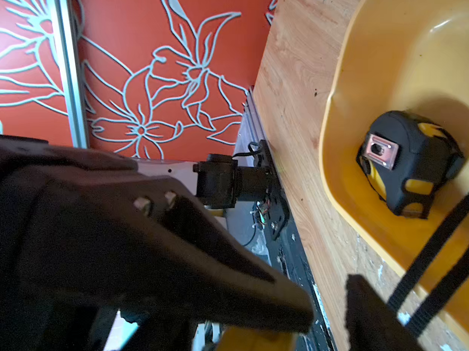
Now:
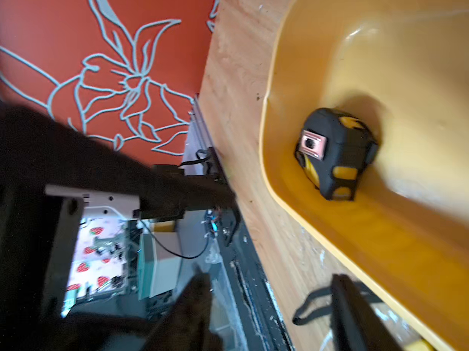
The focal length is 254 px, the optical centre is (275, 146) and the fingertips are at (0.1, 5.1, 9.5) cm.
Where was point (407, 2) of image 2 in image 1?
out of view
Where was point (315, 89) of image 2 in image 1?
[386, 88]
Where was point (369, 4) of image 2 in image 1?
out of view
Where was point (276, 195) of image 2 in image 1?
[335, 200]
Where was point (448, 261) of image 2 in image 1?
out of view
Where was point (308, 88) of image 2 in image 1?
[377, 88]
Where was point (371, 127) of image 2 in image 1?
[456, 137]
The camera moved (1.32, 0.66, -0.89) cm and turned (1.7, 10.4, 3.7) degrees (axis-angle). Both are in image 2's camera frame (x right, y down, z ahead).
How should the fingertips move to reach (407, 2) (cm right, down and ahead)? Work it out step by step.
Match in image 1: out of view, so can't triangulate
Depth ≈ 17.8 cm
Right of the camera ≈ 9.3 cm
Down from the camera ≈ -9.4 cm
From the fingertips = (right, down, depth) - fingertips = (9.3, -9.4, 17.8) - (0.1, 5.1, 9.5) = (9.2, -14.5, 8.3) cm
Between the fingers? no
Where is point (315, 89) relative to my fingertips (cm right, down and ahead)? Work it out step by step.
Match in image 1: (386, 88)
Lens distortion: small
Without the rotation = (386, 88) rotated by (-1.7, -10.4, -3.7) degrees = (331, 94)
Shift in x = 331 - 315 = 16 px
Pixels from centre = 331 - 275 = 56 px
Depth = (focal length * move right - pixels from centre * move ahead) / shift = (254 * 1.32 - 56 * (-0.89)) / 16 = (335.28 - (-49.84)) / 16 = 385.12 / 16 = 24.1 cm
Right of the camera ≈ 3.7 cm
Down from the camera ≈ -5.1 cm
From the fingertips = (right, down, depth) - fingertips = (3.7, -5.1, 24.1) - (0.1, 5.1, 9.5) = (3.6, -10.2, 14.6) cm
Between the fingers? no
